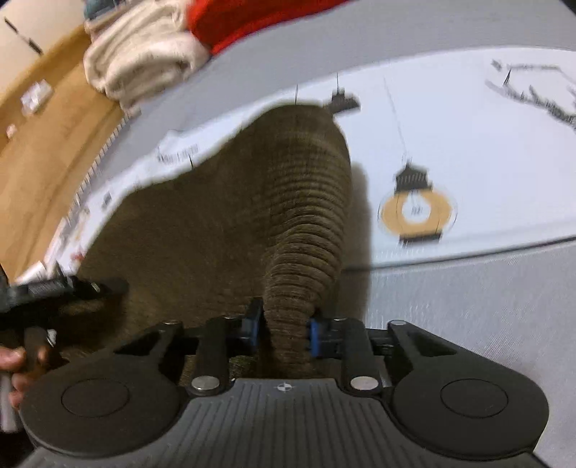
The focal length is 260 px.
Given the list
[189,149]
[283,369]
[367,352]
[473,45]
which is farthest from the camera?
[189,149]

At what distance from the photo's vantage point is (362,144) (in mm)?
253

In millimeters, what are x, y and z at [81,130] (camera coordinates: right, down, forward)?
(-804, -432, 787)

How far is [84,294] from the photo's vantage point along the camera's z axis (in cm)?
18.2

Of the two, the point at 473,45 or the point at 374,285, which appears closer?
the point at 374,285

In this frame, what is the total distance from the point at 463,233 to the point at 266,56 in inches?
21.66

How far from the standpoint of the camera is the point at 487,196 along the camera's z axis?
0.16 m

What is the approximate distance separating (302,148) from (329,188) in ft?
0.09

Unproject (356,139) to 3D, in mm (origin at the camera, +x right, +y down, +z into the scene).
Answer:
(76, -103, 261)

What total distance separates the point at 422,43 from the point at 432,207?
303 millimetres

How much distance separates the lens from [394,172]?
0.22m

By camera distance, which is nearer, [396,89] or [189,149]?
[396,89]

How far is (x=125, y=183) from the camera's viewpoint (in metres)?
0.55

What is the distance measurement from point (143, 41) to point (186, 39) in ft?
0.58

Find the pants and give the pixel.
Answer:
(295, 223)

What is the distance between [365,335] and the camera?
0.08m

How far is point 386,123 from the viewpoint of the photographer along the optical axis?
0.25 meters

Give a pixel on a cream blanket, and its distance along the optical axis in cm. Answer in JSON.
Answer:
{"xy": [144, 57], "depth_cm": 65.1}

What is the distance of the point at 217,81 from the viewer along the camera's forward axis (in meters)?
0.56
